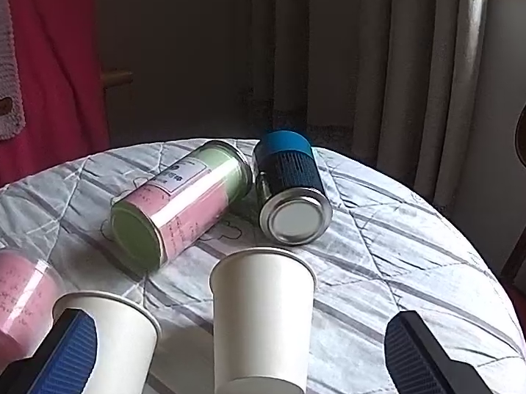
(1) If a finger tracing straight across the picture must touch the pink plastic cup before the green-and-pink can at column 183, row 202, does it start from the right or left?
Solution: left
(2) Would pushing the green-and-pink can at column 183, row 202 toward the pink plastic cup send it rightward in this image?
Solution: no
